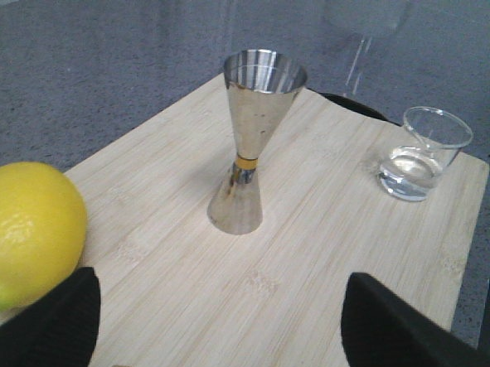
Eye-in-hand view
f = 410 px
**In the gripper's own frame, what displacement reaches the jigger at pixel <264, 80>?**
Right: 2.5 cm, up: 4.3 cm, forward: 14.9 cm.

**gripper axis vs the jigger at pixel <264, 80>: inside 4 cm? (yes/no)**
No.

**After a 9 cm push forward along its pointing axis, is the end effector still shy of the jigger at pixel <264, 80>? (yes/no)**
Yes.

